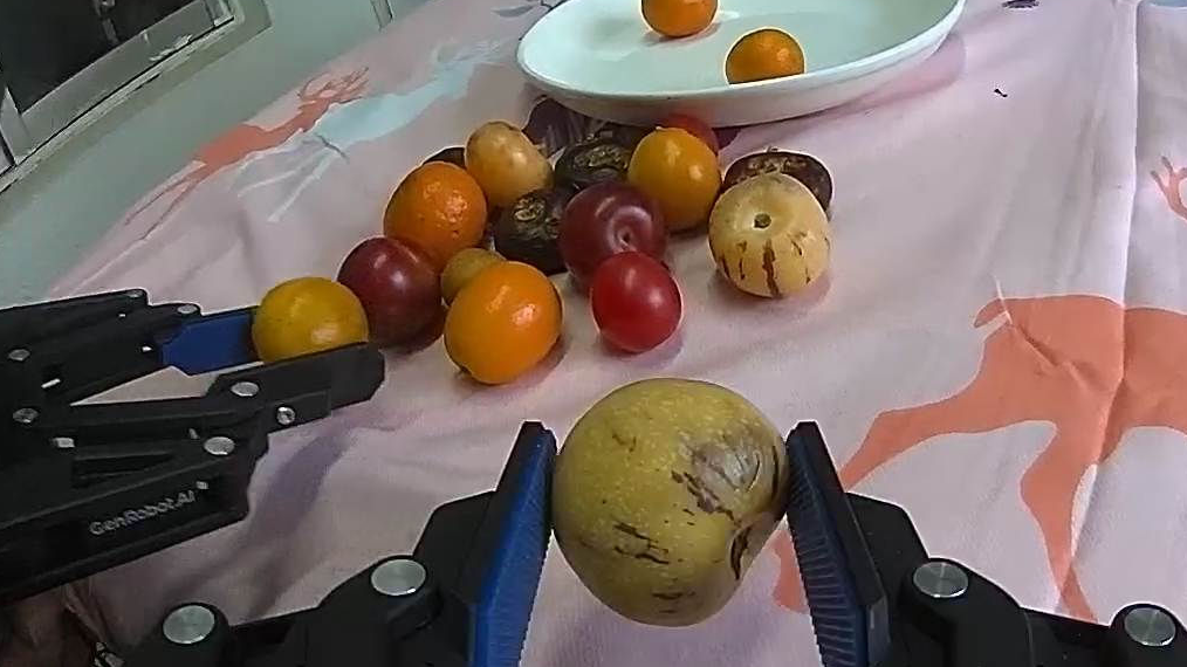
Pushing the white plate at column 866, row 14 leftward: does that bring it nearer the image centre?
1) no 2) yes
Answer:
2
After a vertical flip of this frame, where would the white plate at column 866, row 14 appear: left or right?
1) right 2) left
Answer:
1
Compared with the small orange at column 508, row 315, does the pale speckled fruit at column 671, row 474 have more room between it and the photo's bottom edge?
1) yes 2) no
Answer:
2
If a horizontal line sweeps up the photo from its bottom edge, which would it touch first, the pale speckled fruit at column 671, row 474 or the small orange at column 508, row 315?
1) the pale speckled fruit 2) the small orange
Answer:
1
